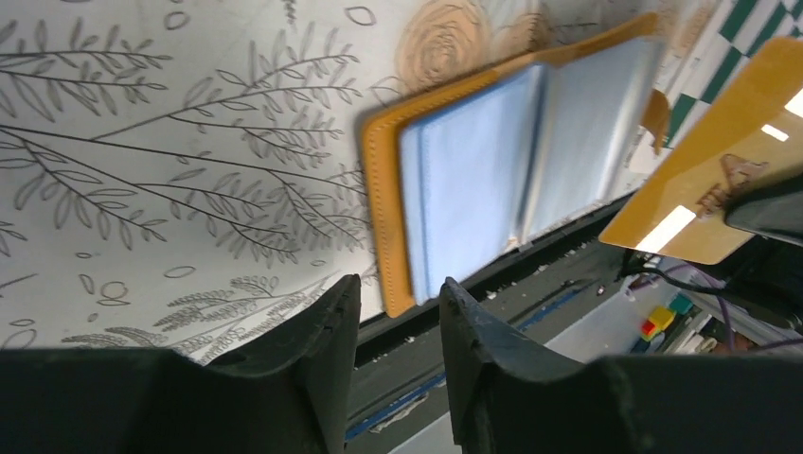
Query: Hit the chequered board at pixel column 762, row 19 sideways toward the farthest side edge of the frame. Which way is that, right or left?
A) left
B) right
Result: A
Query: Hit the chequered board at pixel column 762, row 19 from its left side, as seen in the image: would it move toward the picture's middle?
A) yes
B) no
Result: B
